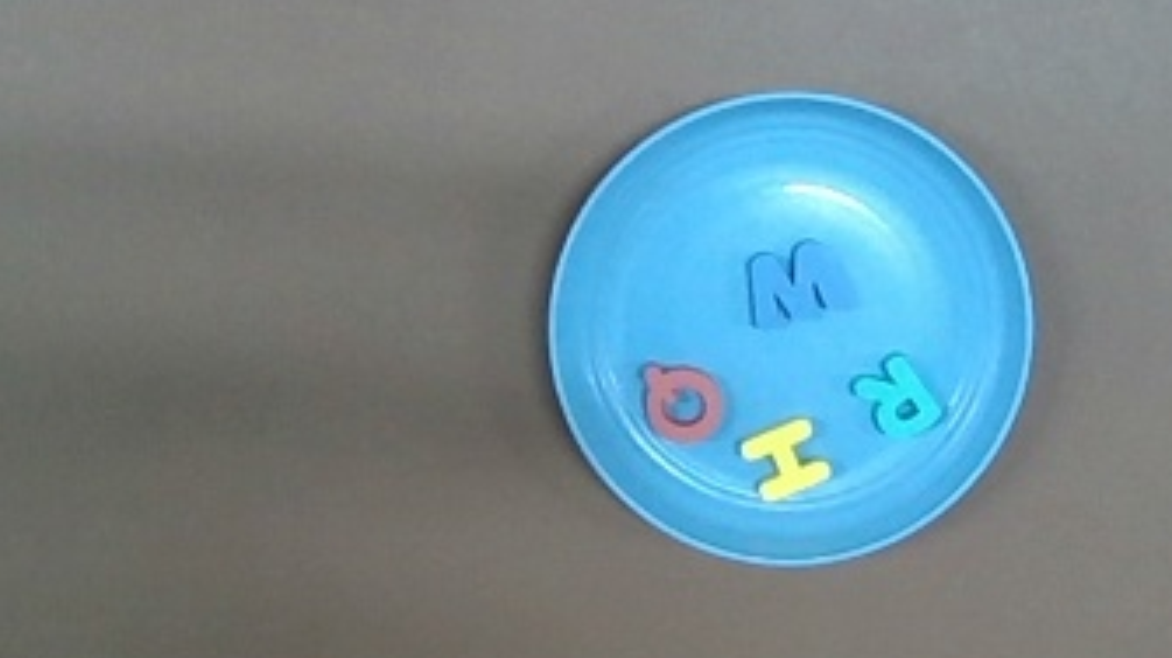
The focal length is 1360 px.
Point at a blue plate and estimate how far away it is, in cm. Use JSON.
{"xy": [788, 330], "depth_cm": 56.9}
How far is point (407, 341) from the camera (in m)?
0.576
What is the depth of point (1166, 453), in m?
0.584
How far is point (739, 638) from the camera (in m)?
0.602
